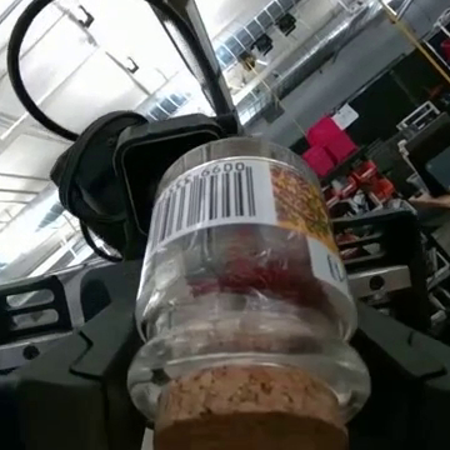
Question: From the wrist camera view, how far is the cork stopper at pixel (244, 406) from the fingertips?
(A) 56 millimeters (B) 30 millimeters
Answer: (A) 56 millimeters

